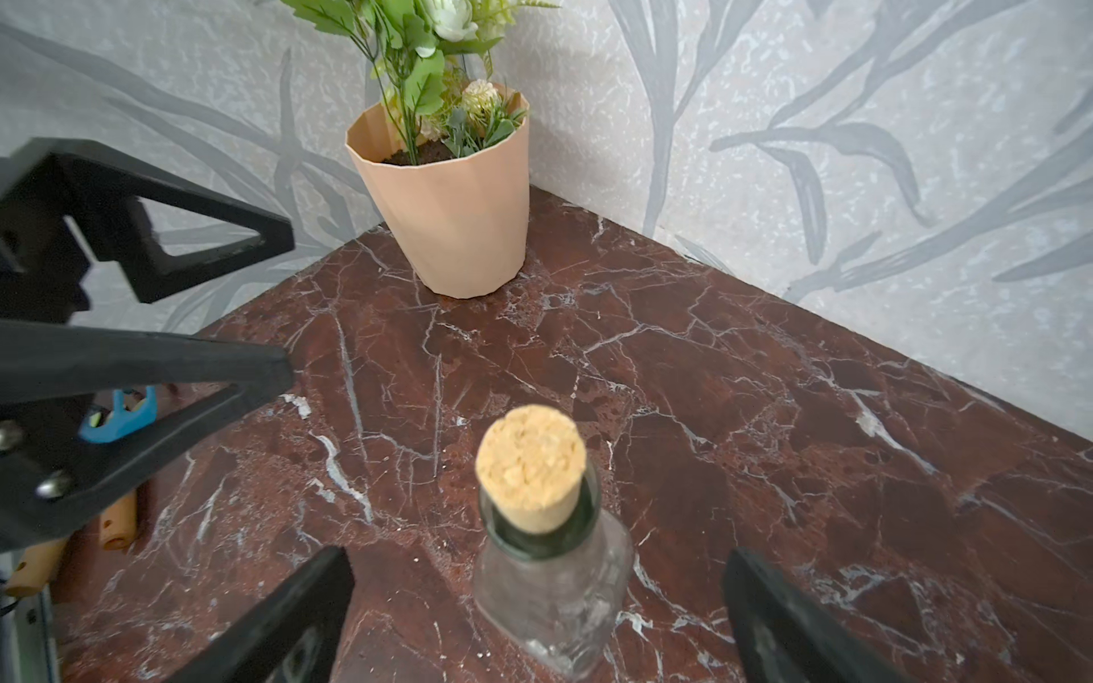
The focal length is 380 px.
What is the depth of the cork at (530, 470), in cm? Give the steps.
Real span: about 2.2 cm
Edge pixels: (490, 498), (580, 438)
Span in the image = sqrt((580 - 490)^2 + (498 - 438)^2) = 108 px
Depth = focal length * real span / span in the image = 380 * 2.2 / 108 = 7.7 cm
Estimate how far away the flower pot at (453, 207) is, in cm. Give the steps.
Real span: about 17.2 cm
Edge pixels: (372, 196), (528, 210)
Span in the image = sqrt((528 - 372)^2 + (210 - 196)^2) = 157 px
Depth = focal length * real span / span in the image = 380 * 17.2 / 157 = 41.6 cm
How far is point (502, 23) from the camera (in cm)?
38.5
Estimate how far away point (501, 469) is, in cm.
7.9
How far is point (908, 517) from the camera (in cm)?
31.5
